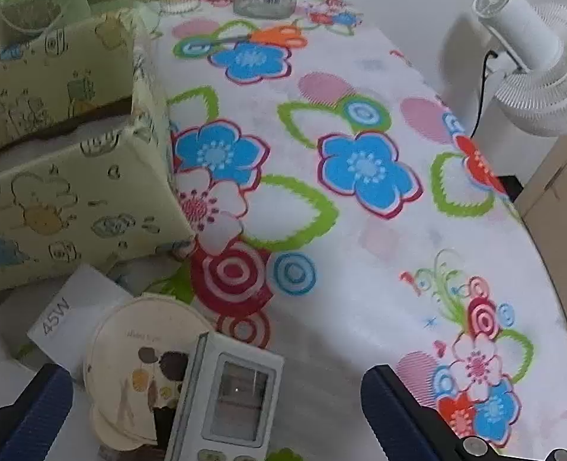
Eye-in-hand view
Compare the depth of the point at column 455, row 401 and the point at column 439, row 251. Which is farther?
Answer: The point at column 439, row 251 is the farther one.
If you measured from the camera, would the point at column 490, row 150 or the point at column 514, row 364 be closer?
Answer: Should be the point at column 514, row 364.
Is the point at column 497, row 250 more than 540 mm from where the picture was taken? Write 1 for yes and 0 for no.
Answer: 0
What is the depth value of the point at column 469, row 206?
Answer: Roughly 257 mm from the viewpoint.
